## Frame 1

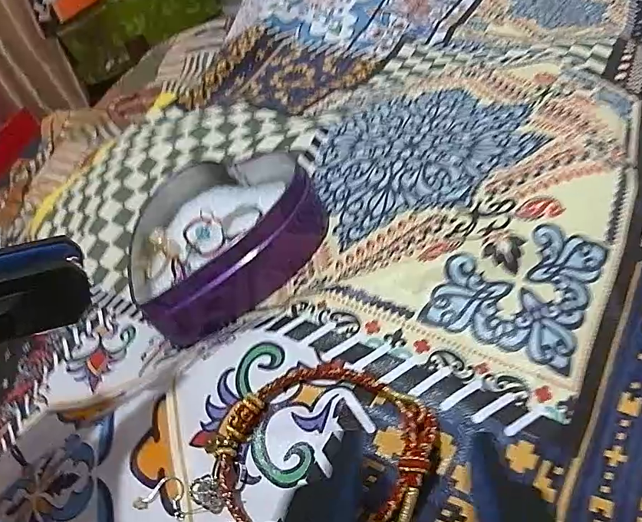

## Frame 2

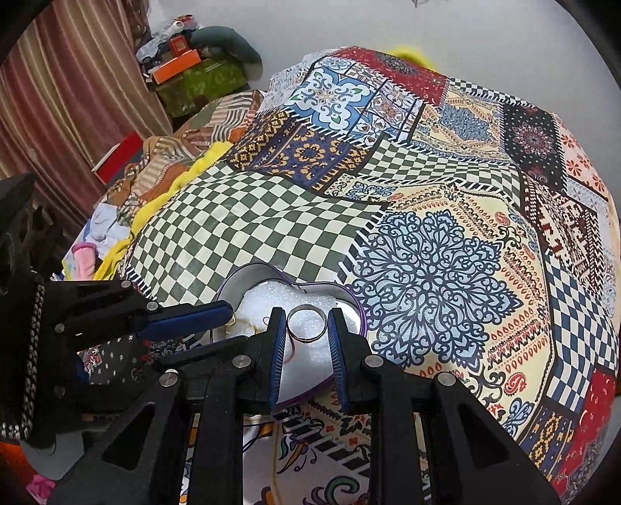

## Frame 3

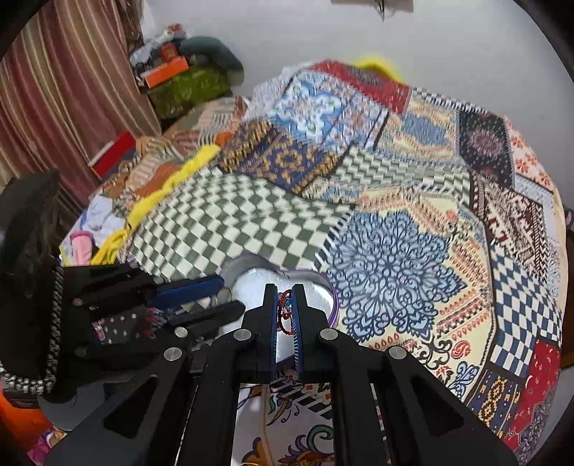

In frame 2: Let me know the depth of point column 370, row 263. Point column 370, row 263 sits about 0.168 metres away.
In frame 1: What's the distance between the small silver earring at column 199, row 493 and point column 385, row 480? It's about 0.059 metres.
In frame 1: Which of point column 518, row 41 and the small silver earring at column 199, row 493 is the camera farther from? My answer is point column 518, row 41.
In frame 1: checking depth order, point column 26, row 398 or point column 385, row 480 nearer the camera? Point column 385, row 480 is closest.
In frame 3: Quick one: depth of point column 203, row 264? Depth: 0.231 metres.
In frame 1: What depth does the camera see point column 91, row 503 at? 0.137 metres, roughly.
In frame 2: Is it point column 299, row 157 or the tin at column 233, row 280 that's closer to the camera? The closer one is the tin at column 233, row 280.
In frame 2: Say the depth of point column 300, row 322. Around 0.150 metres.
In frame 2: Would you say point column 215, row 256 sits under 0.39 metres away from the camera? yep
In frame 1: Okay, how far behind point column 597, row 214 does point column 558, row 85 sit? Point column 558, row 85 is 0.084 metres farther back.
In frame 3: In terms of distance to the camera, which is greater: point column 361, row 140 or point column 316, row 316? The farther one is point column 361, row 140.
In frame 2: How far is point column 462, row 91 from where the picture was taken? I'd say 0.367 metres.
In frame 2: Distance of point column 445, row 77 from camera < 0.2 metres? nope
